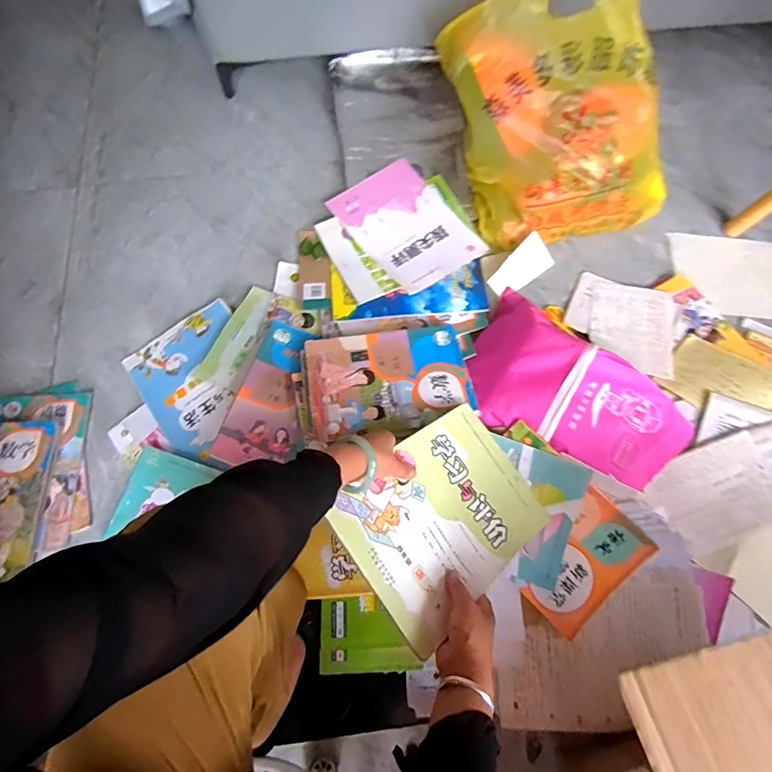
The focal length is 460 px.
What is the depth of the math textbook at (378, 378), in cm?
75.2
